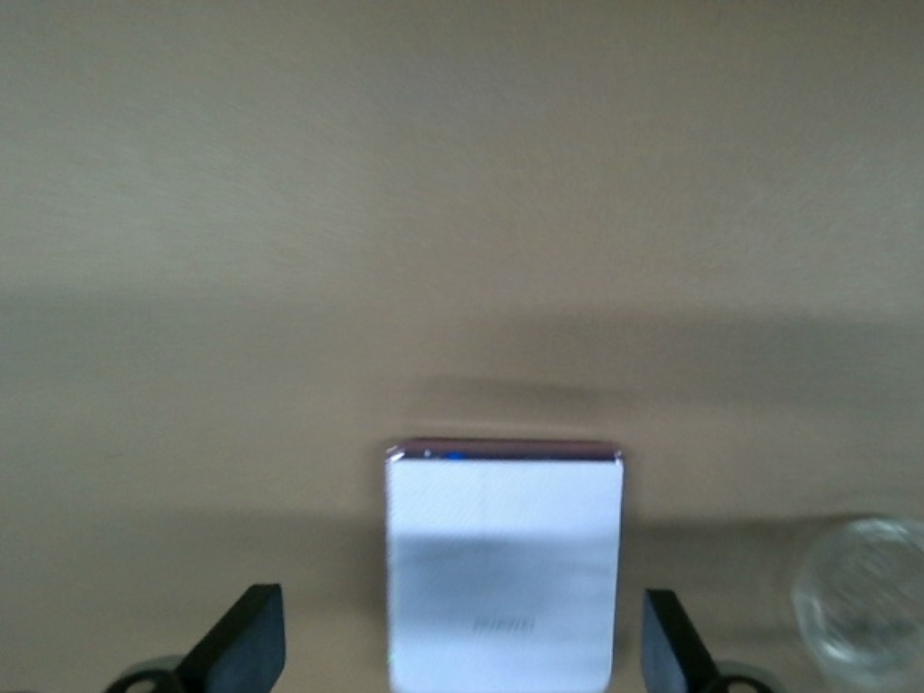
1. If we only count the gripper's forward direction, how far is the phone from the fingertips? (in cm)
3.6 cm
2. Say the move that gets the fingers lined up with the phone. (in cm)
Right 0.9 cm, then up 0.8 cm
